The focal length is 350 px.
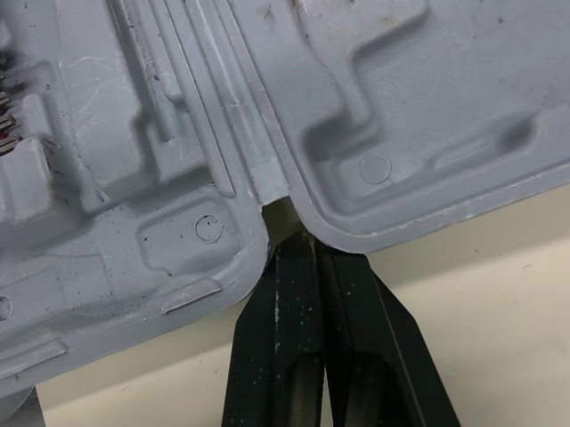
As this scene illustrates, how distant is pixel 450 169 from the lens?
86mm

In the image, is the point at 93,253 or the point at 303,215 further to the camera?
the point at 93,253

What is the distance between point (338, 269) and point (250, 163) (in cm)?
3.2

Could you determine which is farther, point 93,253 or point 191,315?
point 93,253

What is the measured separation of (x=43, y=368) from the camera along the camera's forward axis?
8.4 cm

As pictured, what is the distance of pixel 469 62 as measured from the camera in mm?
90

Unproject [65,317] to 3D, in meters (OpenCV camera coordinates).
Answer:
(-0.065, 0.030, 0.102)

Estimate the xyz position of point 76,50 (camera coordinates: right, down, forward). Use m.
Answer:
(-0.058, -0.046, 0.096)

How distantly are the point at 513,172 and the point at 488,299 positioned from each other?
0.121 feet

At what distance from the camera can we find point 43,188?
0.094m

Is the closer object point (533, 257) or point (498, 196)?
point (498, 196)

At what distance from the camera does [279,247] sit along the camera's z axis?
0.087m

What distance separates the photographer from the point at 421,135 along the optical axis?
9.1 centimetres

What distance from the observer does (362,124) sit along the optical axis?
0.092 meters

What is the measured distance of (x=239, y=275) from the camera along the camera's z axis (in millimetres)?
77

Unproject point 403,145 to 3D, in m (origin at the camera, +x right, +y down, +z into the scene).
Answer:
(0.031, -0.019, 0.092)

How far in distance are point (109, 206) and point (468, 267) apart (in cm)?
10.3

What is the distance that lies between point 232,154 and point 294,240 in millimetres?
27

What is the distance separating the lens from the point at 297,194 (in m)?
0.078

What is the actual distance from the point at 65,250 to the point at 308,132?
8.1cm

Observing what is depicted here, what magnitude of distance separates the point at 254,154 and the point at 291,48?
2.8 centimetres
